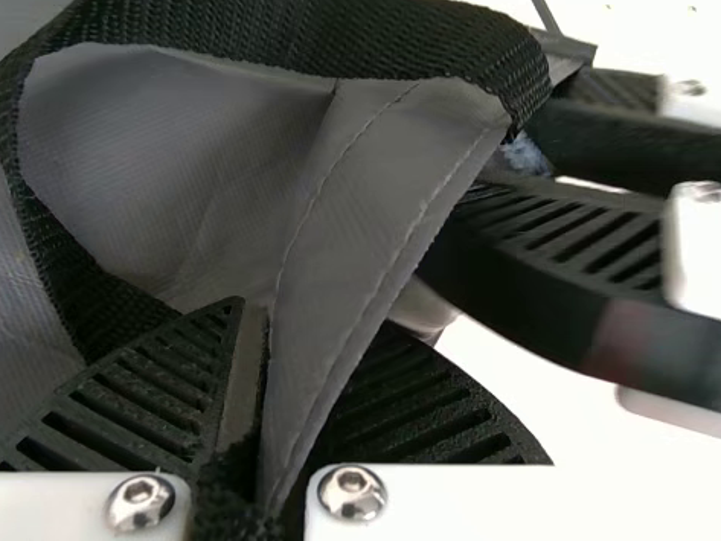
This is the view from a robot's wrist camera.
how much farther the surface at <619, 31> is than the surface at <682, 456>:
16.6 centimeters
measured depth of the surface at <616, 29>:
60.2 centimeters
estimated 3D distance, the surface at <621, 0> to the surface at <682, 456>:
45.4 centimeters
distance from the surface at <619, 31> to the surface at <118, 243>:
57.8 centimeters
excess range of the surface at <627, 57> relative to the surface at <118, 243>:
39.6 centimeters
